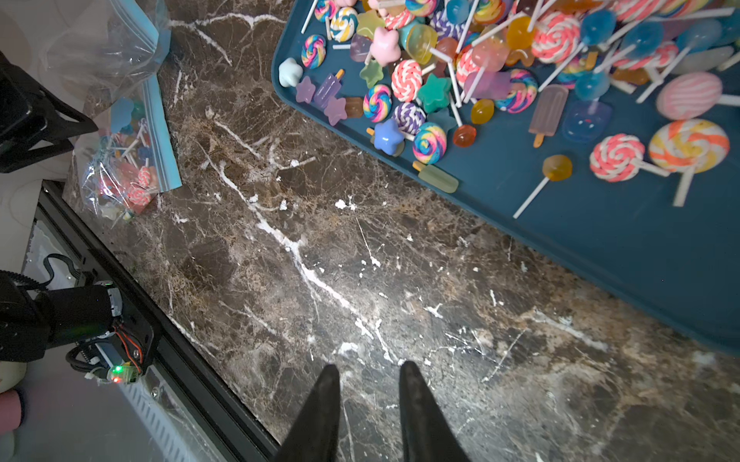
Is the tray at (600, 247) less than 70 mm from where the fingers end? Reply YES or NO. NO.
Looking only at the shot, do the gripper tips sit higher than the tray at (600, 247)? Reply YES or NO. NO.
